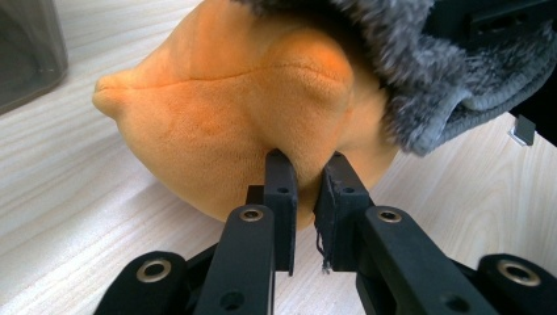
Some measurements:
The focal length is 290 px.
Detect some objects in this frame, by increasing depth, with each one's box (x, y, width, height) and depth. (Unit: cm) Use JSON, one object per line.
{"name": "gray furry cloth", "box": [235, 0, 322, 156], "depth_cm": 9.6}
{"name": "clear plastic container", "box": [0, 0, 67, 114], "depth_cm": 16.1}

